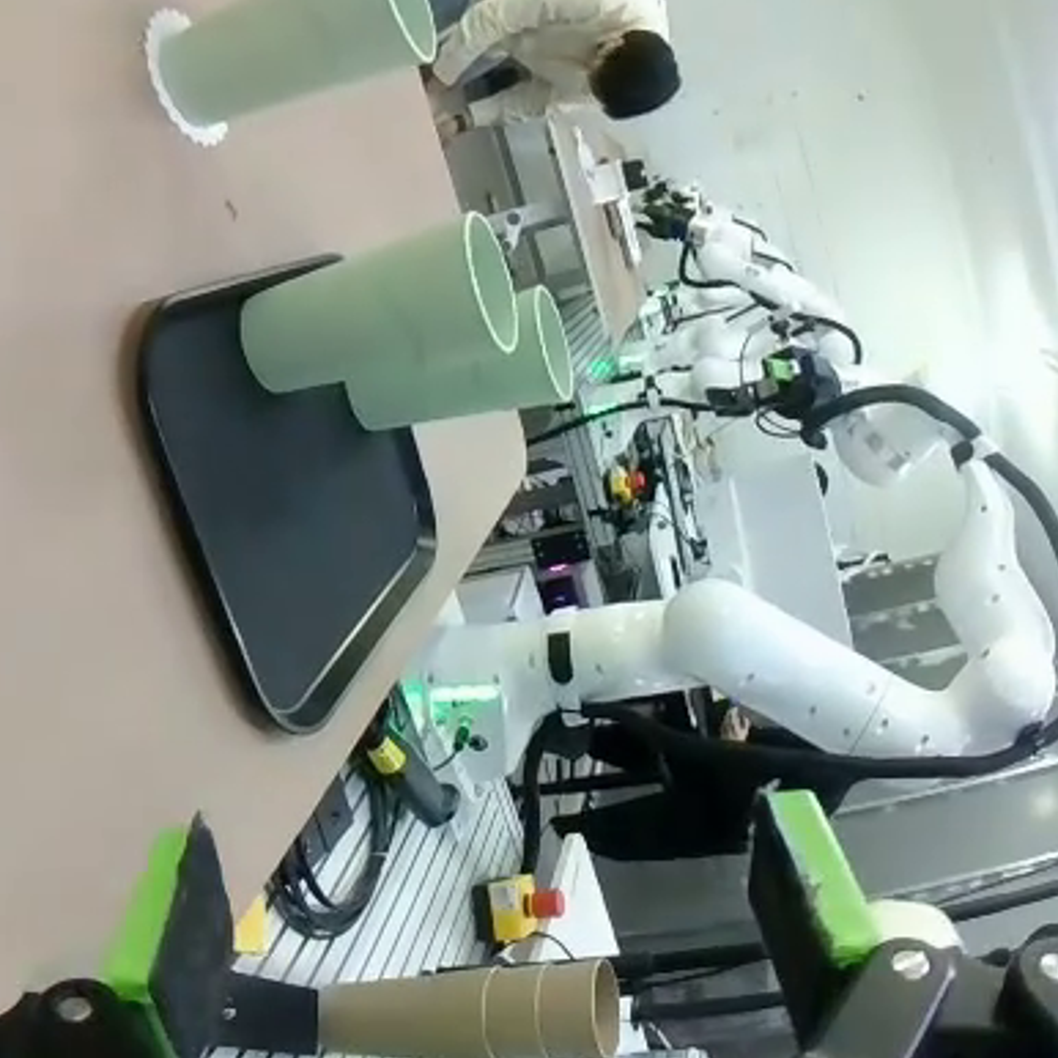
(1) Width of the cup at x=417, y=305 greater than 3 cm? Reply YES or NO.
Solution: YES
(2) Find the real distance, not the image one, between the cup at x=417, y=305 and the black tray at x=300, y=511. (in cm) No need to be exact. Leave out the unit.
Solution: 16
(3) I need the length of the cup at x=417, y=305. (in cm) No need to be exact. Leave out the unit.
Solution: 17
